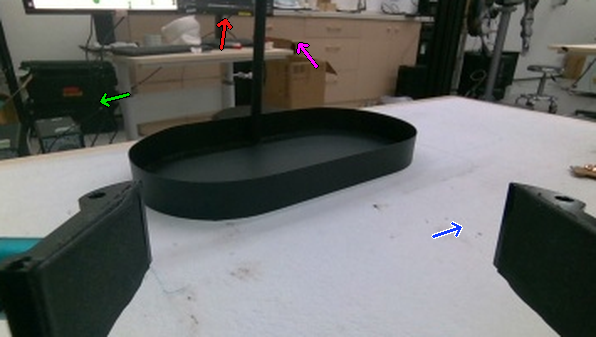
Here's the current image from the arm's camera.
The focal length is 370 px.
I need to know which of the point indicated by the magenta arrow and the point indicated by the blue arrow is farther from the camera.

Probably the point indicated by the magenta arrow.

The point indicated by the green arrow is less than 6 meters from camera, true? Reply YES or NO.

YES.

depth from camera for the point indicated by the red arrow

Maybe 2.04 meters.

